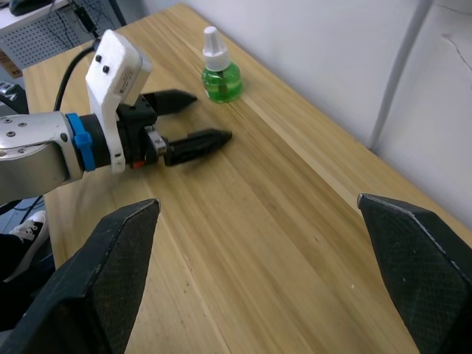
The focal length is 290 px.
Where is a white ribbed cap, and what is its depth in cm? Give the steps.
Location: (215, 51)
Edge pixels: (203, 51), (226, 46)
Span in the image = √((226 - 203)² + (51 - 46)²) = 24 px
Physical span ≈ 2.6 cm
Distance = focal length · physical span / span in the image = 290 · 2.6 / 24 = 31.4 cm
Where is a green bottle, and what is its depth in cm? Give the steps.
Location: (222, 80)
Edge pixels: (205, 29), (229, 100)
Span in the image = √((229 - 205)² + (100 - 29)²) = 75 px
Physical span ≈ 8.1 cm
Distance = focal length · physical span / span in the image = 290 · 8.1 / 75 = 31.3 cm
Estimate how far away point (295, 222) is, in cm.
24.0
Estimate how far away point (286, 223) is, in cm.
24.1
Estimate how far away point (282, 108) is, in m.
0.324
